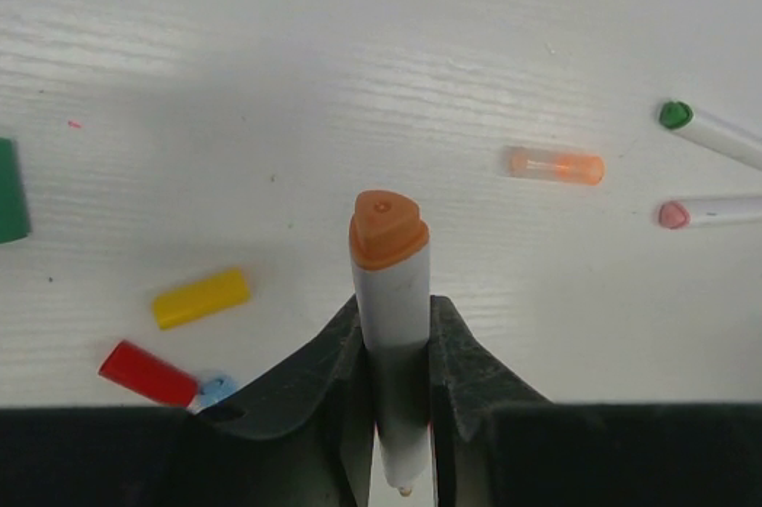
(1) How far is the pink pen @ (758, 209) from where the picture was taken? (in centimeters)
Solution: 28.1
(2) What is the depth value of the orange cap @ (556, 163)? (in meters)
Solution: 0.230
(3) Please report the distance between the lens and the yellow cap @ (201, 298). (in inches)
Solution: 7.6
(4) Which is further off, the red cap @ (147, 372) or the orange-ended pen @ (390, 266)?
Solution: red cap
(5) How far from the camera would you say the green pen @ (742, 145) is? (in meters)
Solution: 0.267
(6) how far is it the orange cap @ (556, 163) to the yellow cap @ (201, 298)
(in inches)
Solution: 5.6
